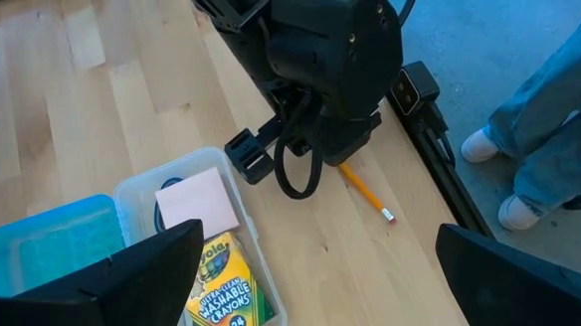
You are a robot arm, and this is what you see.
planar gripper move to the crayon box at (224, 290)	Left by 8 cm / down by 15 cm.
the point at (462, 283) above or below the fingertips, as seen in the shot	Below.
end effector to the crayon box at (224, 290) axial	16 cm.
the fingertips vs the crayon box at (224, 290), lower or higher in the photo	Higher.
